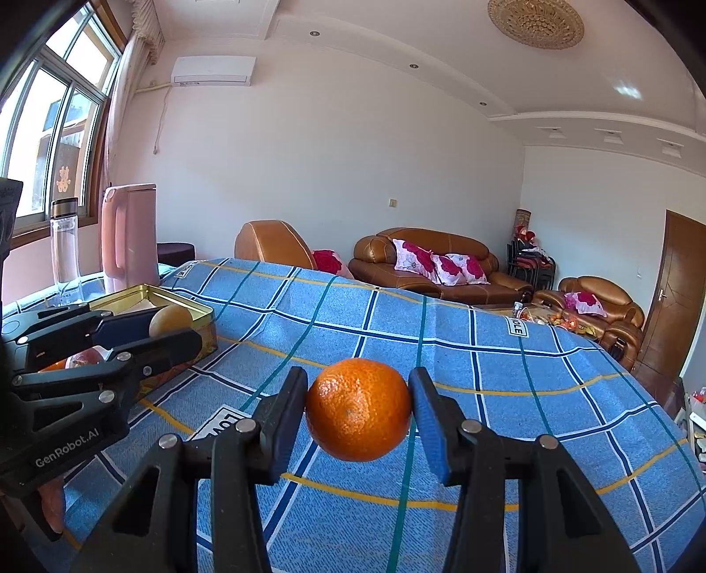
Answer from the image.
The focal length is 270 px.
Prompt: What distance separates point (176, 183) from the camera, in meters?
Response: 1.886 meters

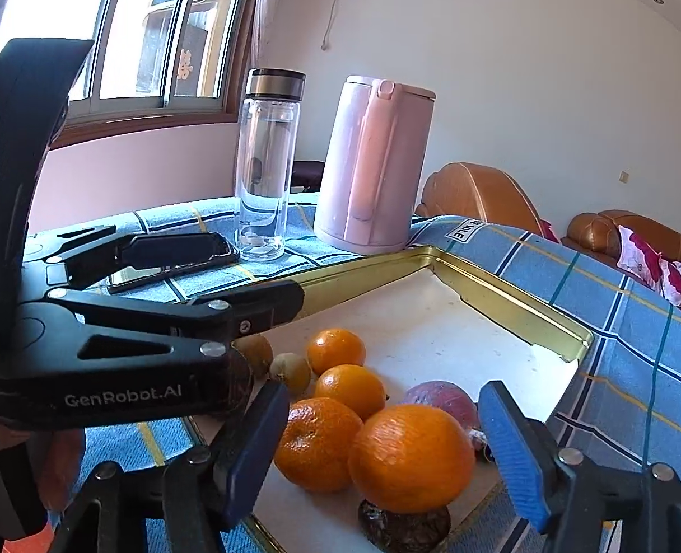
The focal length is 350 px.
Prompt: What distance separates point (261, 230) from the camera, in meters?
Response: 0.383 meters

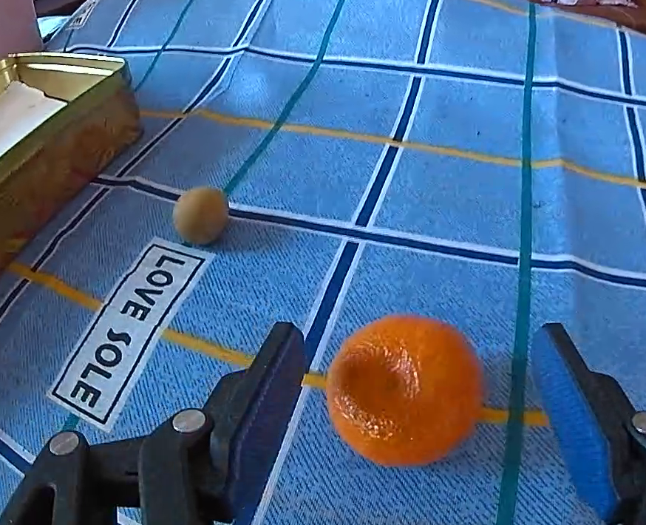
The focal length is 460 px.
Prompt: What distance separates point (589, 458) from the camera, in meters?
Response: 0.062 meters

